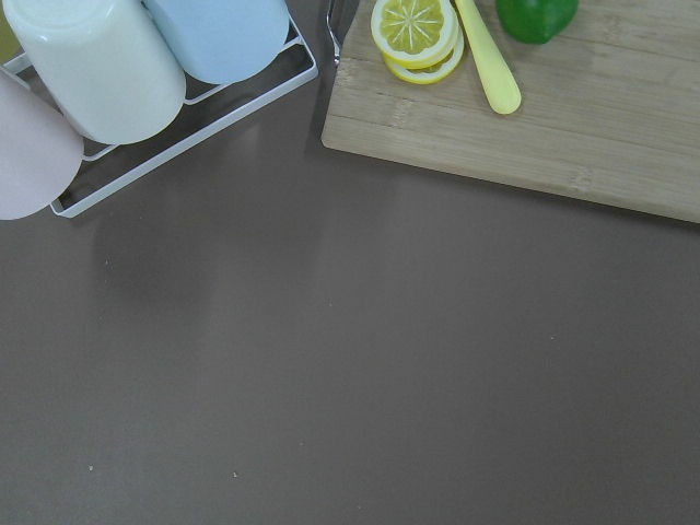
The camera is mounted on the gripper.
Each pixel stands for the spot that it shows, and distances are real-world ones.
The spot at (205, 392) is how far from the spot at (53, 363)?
Roughly 12.2 cm.
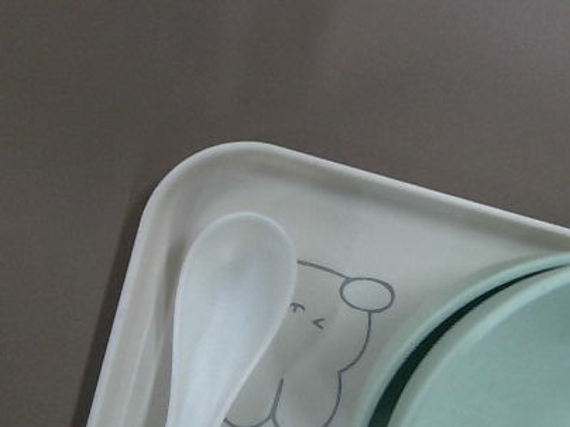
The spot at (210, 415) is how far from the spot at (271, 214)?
Roughly 6.8 cm.
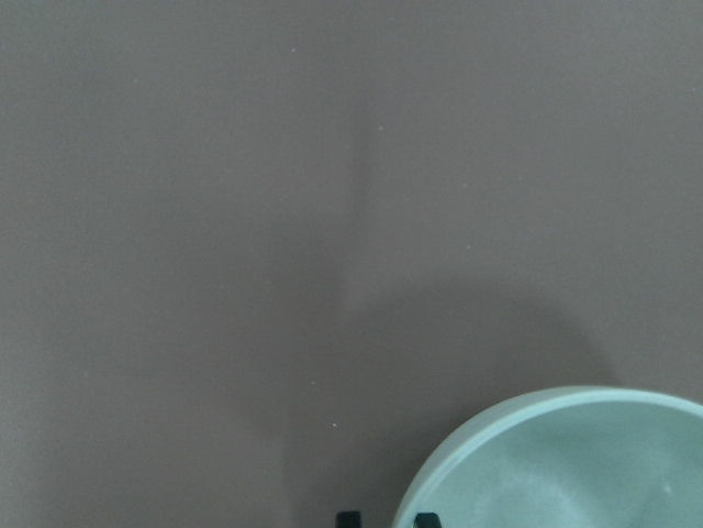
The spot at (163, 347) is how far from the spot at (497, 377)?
Roughly 13.0 cm.
